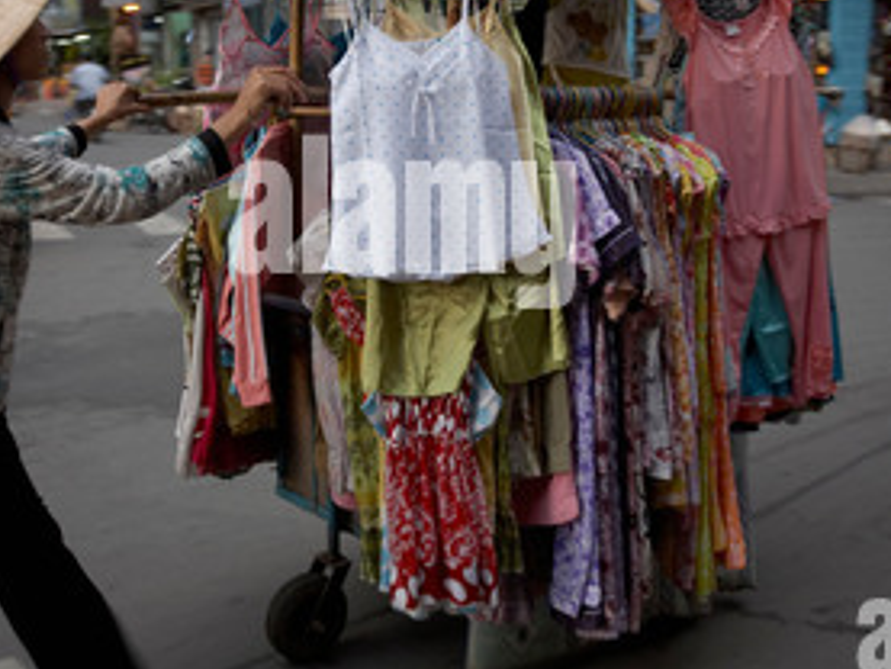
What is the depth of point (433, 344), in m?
2.553
